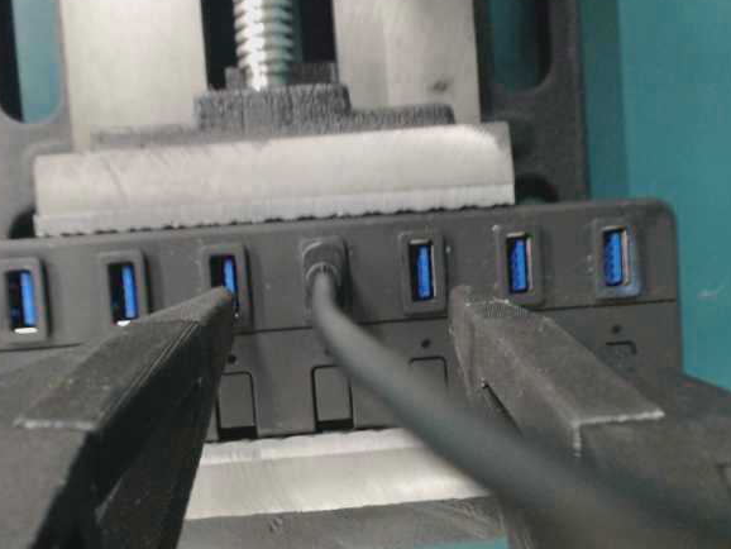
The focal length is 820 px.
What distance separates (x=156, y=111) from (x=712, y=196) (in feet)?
0.504

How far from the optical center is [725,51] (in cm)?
23.3

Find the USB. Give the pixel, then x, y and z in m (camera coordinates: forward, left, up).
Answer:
(324, 265), at (0.170, 0.008, 0.002)

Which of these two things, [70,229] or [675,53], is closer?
[70,229]

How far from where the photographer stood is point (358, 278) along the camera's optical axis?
0.173 meters

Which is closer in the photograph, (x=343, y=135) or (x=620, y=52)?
(x=343, y=135)

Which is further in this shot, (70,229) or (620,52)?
(620,52)

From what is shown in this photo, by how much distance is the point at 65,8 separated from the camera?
7.67 inches

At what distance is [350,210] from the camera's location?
17.4 centimetres

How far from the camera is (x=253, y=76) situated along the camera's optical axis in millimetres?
182

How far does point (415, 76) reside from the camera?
0.651ft

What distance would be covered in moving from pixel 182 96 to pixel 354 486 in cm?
9.9

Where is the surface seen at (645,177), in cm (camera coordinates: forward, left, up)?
(23.3, -7.9, 2.7)

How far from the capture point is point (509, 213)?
17.6cm

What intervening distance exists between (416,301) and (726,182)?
0.373 feet

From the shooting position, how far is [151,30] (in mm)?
196

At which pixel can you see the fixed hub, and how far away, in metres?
[280, 296], 0.172 metres

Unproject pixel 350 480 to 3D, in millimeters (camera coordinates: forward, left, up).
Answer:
(175, 3, -44)

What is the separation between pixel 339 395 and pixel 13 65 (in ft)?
0.430
